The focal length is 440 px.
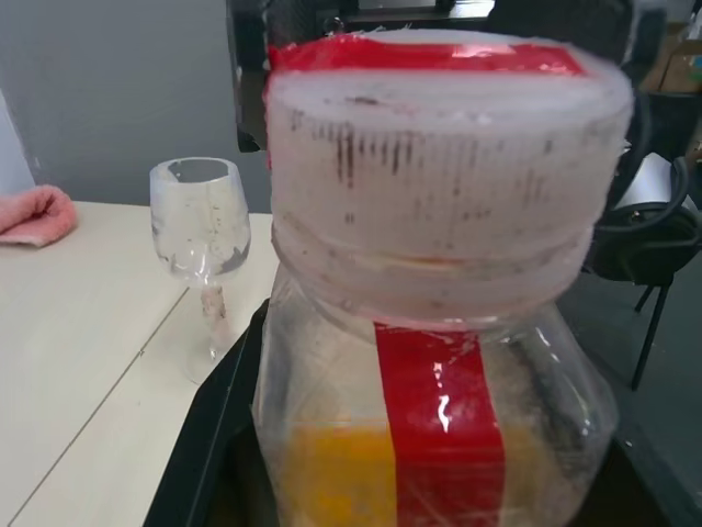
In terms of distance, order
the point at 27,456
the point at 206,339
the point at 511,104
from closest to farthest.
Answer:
the point at 511,104 < the point at 27,456 < the point at 206,339

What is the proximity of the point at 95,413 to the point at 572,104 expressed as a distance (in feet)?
1.175

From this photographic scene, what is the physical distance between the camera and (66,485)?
26.6 centimetres

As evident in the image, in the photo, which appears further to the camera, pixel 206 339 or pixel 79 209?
pixel 79 209

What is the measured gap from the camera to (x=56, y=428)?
0.299m

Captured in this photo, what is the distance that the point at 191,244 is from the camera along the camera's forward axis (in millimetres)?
291

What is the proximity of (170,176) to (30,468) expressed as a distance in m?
0.210

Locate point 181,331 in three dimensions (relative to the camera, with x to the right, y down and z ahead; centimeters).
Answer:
(-15.1, 5.9, 38.8)

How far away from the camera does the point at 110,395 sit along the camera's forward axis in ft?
1.067

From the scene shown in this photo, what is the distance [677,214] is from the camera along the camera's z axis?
0.785 ft

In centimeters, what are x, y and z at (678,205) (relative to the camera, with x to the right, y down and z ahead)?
(18.6, -3.4, 23.7)

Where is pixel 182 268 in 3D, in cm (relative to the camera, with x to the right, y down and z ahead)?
(-11.6, 0.2, 30.0)

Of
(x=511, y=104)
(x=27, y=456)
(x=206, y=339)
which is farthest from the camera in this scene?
(x=206, y=339)

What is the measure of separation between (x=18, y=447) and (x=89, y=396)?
5.1 centimetres

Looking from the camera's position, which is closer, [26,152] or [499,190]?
[499,190]

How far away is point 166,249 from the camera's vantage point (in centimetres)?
29.1

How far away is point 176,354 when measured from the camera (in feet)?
1.197

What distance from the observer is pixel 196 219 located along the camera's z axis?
286mm

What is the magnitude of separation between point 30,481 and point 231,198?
0.726 feet

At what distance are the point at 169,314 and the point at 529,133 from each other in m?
0.407

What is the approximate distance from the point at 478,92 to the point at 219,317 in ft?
1.035

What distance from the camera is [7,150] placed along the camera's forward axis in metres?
0.625

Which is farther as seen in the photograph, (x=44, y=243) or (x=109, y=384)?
(x=44, y=243)
